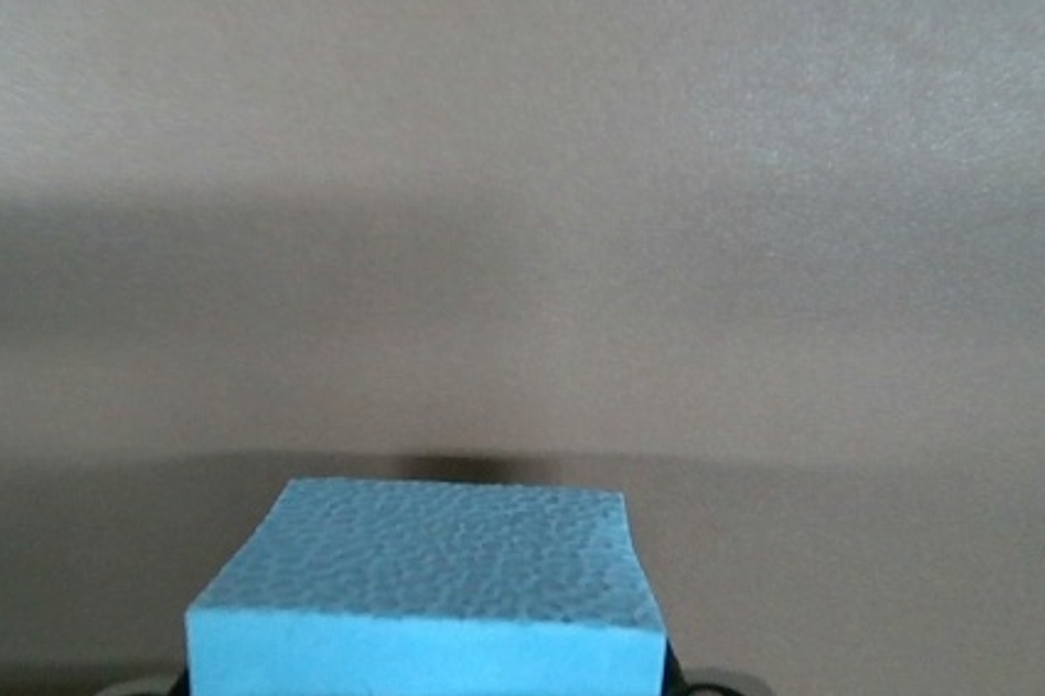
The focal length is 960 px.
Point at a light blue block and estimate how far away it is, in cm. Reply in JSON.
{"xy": [429, 660], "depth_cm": 11.0}
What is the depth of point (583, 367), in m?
0.197
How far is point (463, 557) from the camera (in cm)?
13.0
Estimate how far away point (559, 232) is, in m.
0.194
